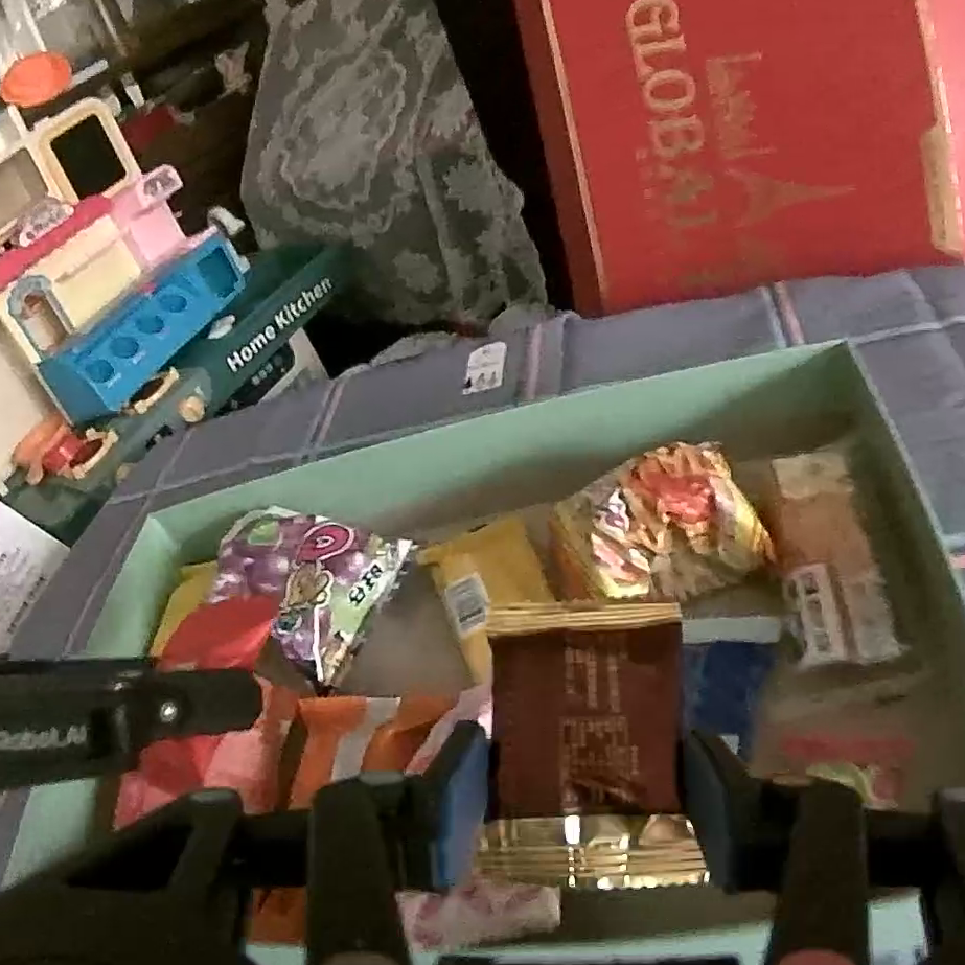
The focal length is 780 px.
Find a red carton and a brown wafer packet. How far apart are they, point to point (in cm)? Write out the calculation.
Red carton: at (761, 66), depth ≈ 45.2 cm
Brown wafer packet: at (587, 680), depth ≈ 14.7 cm
Offset across the image ≈ 38.3 cm
Depth offset = 45.2 − 14.7 = 30.5 cm
Straight-line distance = √(offset across the image² + depth offset²) = √(38.3² + 30.5²) = 49.0 cm
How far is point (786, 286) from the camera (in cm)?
46.3
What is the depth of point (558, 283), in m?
0.89
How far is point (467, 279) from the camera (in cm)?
96.1
